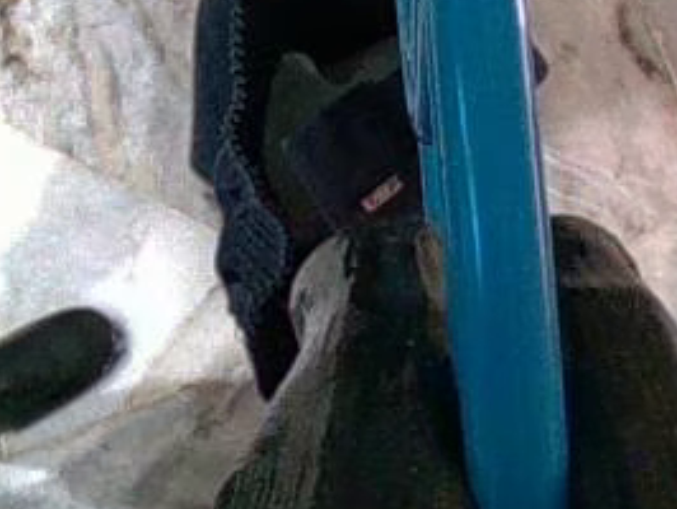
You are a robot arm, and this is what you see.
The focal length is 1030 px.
Question: Camera-to-spot at pixel [8, 461] range? [cm] Roughly is fine. Write numbers in words.
Answer: seventy-eight centimetres

Question: The spot at pixel [599, 449] is how far from the camera? [cm] Roughly is fine. Write numbers in words.
Answer: six centimetres

Question: Length of the straight line joining the spot at pixel [599, 449] and the spot at pixel [482, 97]? [cm] Roughly is fine. Write numbers in words.
Answer: two centimetres

Question: Which is further off, the spot at pixel [482, 97] or the spot at pixel [627, 148]?
Answer: the spot at pixel [627, 148]

Question: Estimate, in the real 3D scene, the distance from the spot at pixel [143, 444] to the spot at pixel [525, 449]. [cm] Roughly is fine. Write numbers in words.
Answer: seventy-four centimetres

